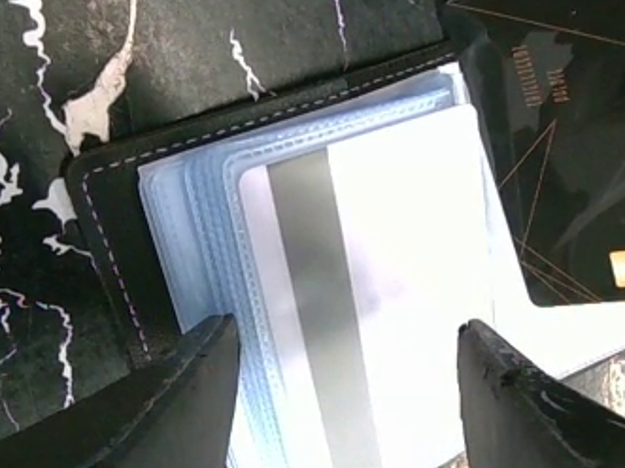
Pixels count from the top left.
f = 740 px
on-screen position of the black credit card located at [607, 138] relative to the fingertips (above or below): Above.
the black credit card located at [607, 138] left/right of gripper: Right.
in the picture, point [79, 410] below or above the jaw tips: Below.
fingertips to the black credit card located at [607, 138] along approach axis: 0.04 m.
